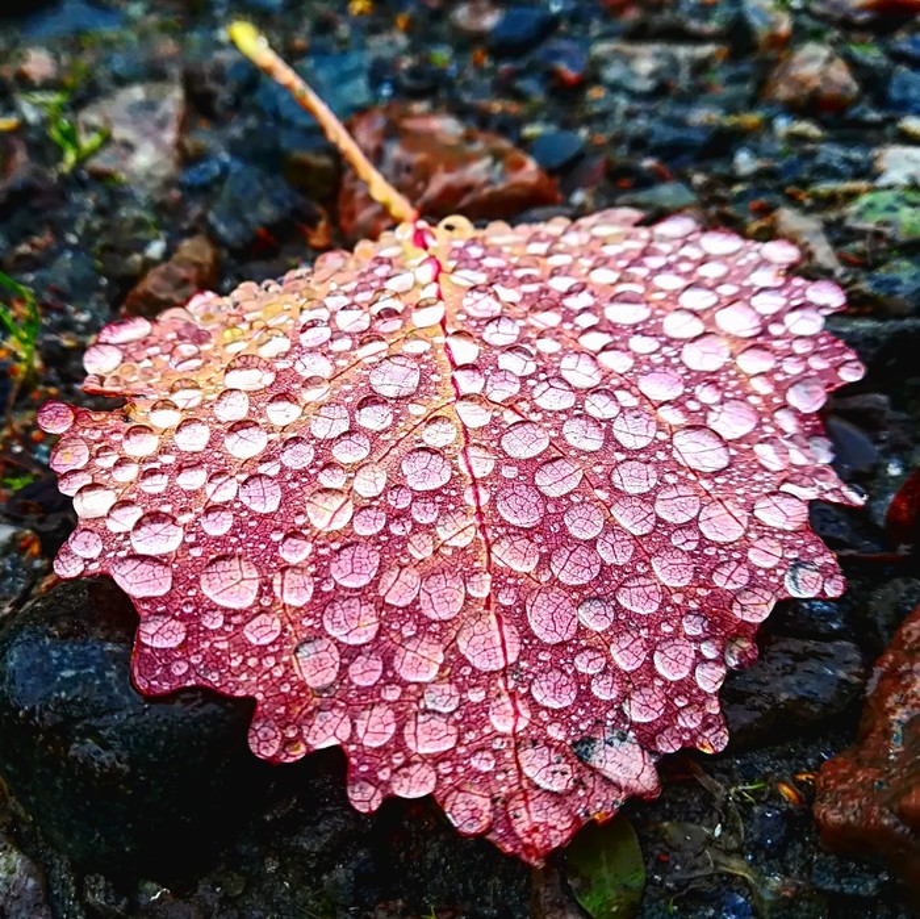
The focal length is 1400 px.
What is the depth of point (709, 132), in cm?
16.3
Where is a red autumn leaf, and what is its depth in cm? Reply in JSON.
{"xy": [467, 500], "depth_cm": 10.3}
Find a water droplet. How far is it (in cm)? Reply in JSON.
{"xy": [489, 643], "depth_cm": 10.0}
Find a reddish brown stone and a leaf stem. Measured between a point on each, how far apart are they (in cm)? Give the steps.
Reddish brown stone: pixel (439, 170), depth ~ 15.2 cm
Leaf stem: pixel (321, 116), depth ~ 13.8 cm
Offset across the image ~ 1.2 cm
Depth offset = 15.2 - 13.8 = 1.4 cm
Distance = sqrt(offset across the image**2 + depth offset**2) = sqrt(1.2**2 + 1.4**2) = 1.8 cm
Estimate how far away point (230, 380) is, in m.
0.112
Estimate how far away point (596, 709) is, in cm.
10.0
